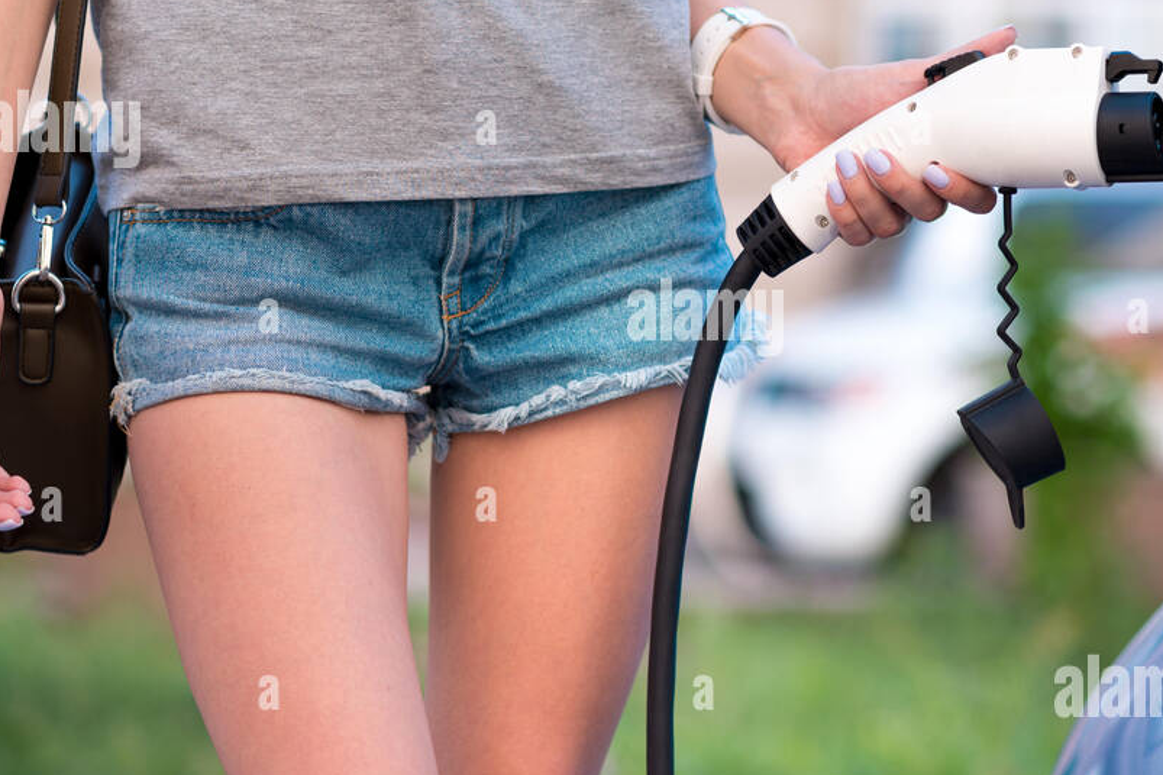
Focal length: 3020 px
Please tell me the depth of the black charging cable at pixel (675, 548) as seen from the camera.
~160 centimeters.
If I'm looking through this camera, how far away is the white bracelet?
~176 centimeters.
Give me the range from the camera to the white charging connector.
~158 centimeters.
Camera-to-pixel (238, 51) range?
~164 centimeters.
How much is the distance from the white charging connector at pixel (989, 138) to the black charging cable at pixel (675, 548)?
~27 centimeters.
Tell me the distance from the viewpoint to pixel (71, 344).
~163 centimeters.
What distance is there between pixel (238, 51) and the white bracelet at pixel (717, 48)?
~29 centimeters.
